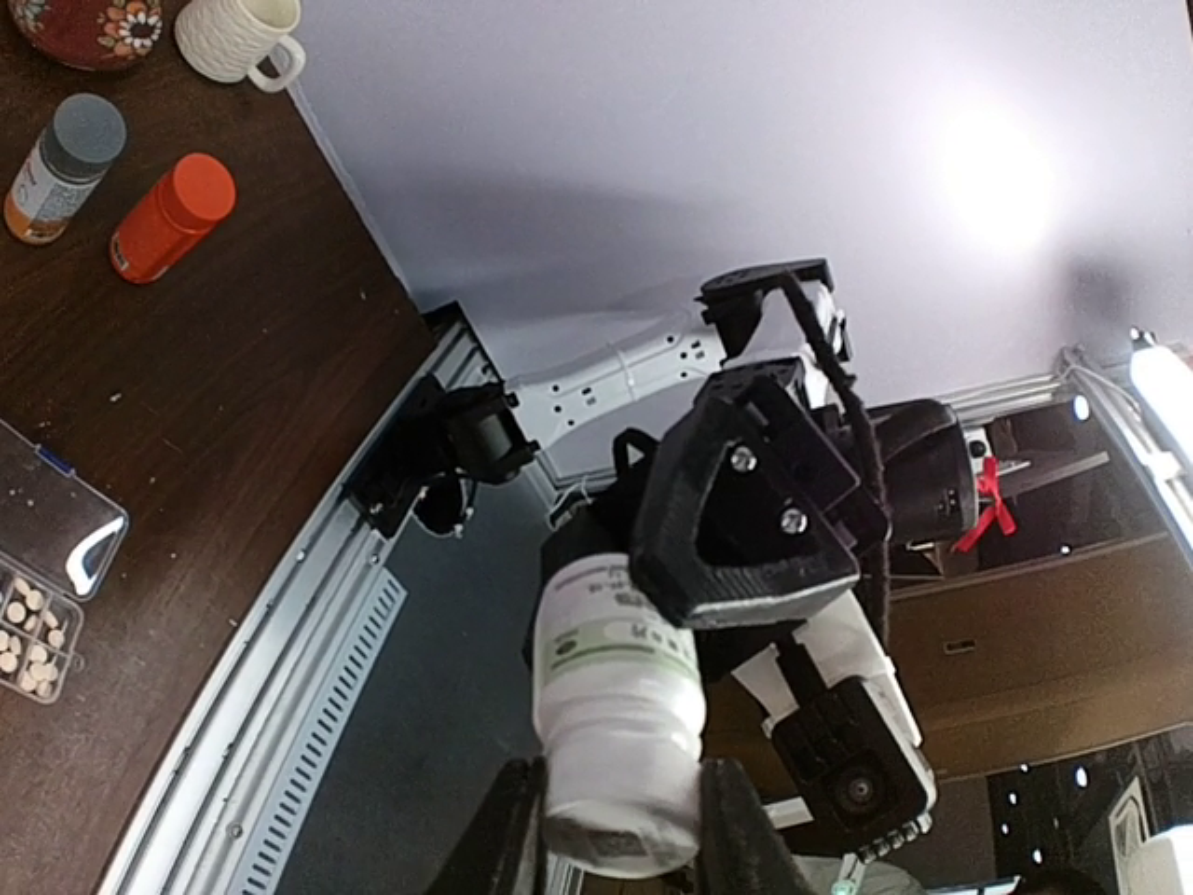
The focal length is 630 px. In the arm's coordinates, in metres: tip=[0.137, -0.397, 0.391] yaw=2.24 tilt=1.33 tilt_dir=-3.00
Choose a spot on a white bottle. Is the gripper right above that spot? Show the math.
White bottle: at (619, 694)
Where the gripper would land: (33, 709)
Offset right in the image ≈ -0.010 m (measured parallel to the ground, though from here the point appears right of the landing spot)
Offset up in the image ≈ 0.015 m
Image right, in the arm's axes = (cos(yaw), sin(yaw)) = (cos(2.24), sin(2.24)) = (-0.620, 0.784)
Image up, in the arm's axes = (-sin(yaw), cos(yaw)) = (-0.784, -0.620)
Move = offset right × image right + offset up × image up = -0.010 × (-0.620, 0.784) + 0.015 × (-0.784, -0.620) = (-0.006, -0.017) m
Target = tip + move = (0.137, -0.397) + (-0.006, -0.017) = (0.131, -0.414) m
Distance to move = √((-0.006)² + (-0.017)²) = 0.018 m
Lined up (within 0.02 m)? 0.018 < 0.02, so yes
